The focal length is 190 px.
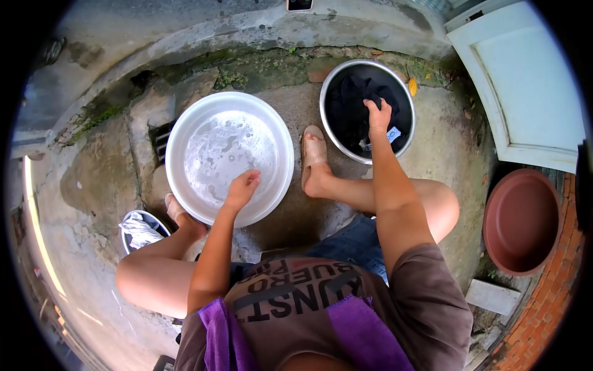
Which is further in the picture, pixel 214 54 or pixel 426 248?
pixel 214 54

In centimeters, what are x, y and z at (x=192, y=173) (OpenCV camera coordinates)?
(-35.9, -4.7, 56.0)

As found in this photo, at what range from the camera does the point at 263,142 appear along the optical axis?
0.585 meters

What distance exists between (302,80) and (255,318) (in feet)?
2.363

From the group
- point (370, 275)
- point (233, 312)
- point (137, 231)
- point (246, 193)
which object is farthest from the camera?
point (137, 231)

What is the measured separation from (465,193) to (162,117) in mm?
1659

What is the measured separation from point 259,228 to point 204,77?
0.644m

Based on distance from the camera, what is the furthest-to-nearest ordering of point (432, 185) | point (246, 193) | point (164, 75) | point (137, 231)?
point (137, 231)
point (164, 75)
point (246, 193)
point (432, 185)

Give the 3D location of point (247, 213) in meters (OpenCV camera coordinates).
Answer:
(-0.172, 0.086, 0.600)

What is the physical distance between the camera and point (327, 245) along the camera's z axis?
46.7cm

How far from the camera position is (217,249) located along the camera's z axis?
0.361 meters

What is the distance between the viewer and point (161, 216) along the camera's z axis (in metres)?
0.711

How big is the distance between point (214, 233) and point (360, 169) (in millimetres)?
580

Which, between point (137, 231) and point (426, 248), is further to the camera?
point (137, 231)

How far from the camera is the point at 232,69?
23.94 inches

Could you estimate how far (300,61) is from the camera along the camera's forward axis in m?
0.623

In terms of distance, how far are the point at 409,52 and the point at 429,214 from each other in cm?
79.1

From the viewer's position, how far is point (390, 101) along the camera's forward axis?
57.6 centimetres

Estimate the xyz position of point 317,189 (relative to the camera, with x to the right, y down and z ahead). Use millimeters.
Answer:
(53, 6, 630)

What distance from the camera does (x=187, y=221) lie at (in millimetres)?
645

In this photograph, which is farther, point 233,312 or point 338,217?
point 338,217

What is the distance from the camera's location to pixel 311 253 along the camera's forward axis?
501 millimetres

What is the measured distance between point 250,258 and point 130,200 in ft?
2.361
